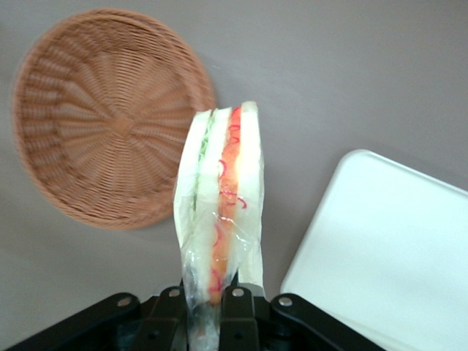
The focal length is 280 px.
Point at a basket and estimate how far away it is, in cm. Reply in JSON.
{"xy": [110, 116], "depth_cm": 42.4}
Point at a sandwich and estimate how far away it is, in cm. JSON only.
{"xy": [221, 212], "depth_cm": 13.9}
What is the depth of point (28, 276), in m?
0.48
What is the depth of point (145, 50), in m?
0.40
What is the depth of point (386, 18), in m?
0.39
